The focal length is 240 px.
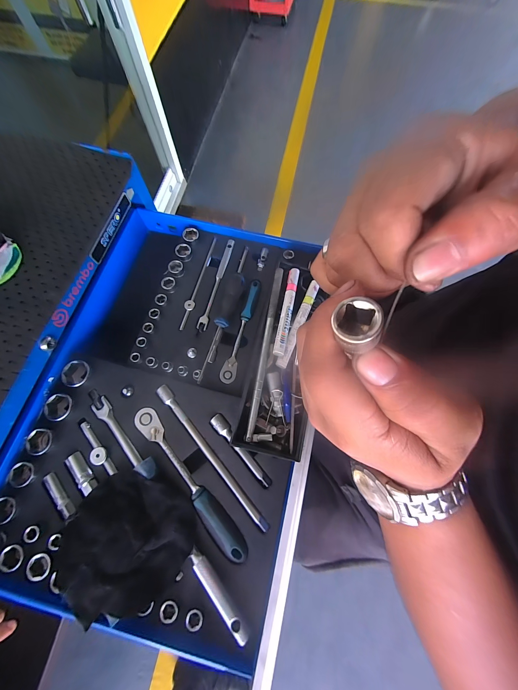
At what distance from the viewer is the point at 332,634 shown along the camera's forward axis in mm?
1032

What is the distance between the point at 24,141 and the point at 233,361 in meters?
0.51

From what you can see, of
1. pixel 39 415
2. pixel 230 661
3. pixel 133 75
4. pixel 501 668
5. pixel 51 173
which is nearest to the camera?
pixel 501 668

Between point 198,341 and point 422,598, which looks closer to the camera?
point 422,598

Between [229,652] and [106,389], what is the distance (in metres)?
0.37

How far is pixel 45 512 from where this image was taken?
324 millimetres

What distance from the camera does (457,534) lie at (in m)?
0.14

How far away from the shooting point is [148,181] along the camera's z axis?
2.09 m

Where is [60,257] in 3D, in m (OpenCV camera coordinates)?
(-0.289, -0.127, 0.356)

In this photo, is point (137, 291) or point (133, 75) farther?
point (133, 75)

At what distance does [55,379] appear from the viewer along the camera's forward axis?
0.37m

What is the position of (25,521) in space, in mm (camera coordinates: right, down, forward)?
(-305, 230, 319)

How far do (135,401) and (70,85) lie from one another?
207.3cm

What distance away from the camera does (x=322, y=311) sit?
0.360 feet

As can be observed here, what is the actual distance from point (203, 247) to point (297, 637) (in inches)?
60.25

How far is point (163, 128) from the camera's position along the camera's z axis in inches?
52.86

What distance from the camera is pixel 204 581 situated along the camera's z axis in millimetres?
300

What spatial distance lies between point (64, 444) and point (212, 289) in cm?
32.3

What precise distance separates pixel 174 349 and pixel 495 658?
422 millimetres

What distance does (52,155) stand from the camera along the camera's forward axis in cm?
41.0

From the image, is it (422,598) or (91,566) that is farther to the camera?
(91,566)

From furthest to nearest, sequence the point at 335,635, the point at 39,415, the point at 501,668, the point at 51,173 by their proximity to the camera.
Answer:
the point at 335,635, the point at 51,173, the point at 39,415, the point at 501,668

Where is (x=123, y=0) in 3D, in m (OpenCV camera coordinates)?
(-0.540, -1.377, 0.977)
